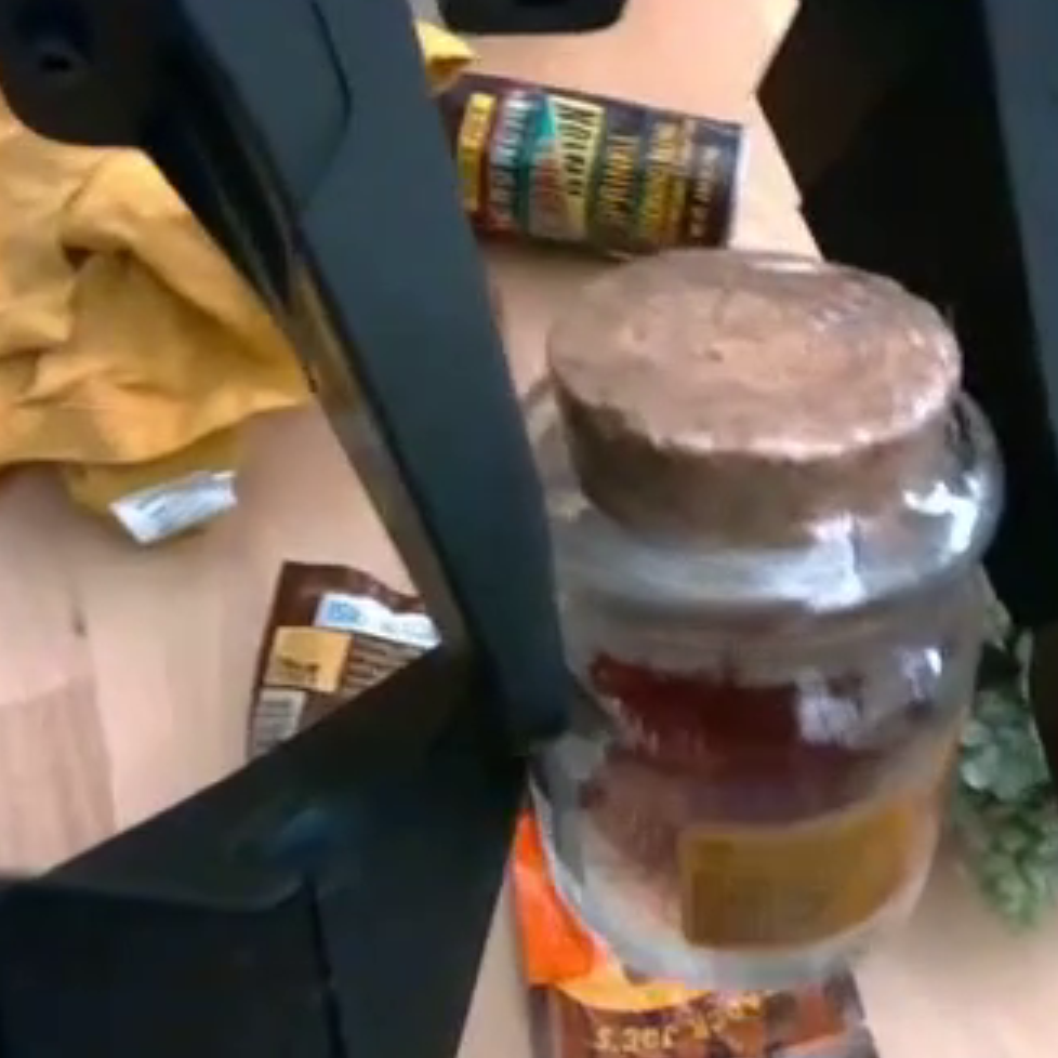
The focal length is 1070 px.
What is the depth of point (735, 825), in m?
0.079
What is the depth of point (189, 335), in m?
0.285
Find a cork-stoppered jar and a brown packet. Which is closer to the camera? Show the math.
Cork-stoppered jar: at (761, 436), depth ≈ 6.9 cm
Brown packet: at (348, 627), depth ≈ 26.7 cm
Compare the depths: 6.9 < 26.7
Closer: cork-stoppered jar
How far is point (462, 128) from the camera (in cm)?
32.3
